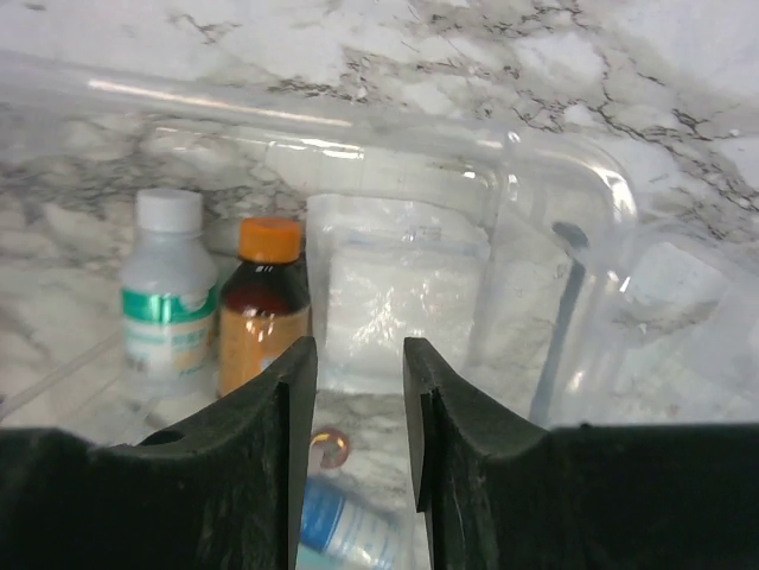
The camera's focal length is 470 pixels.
hey, quick one: which side does the white bottle at [170, 273] need to scoot toward to be centred horizontally in the picture?
right

So in this frame, is the gripper off to the left or the right of the brown bottle at [265, 296]?
right

Would advancing the gripper 27 millimetres along its pointing direction leave the fingertips short of the point level with the brown bottle at [265, 296]? Yes or no?
Yes

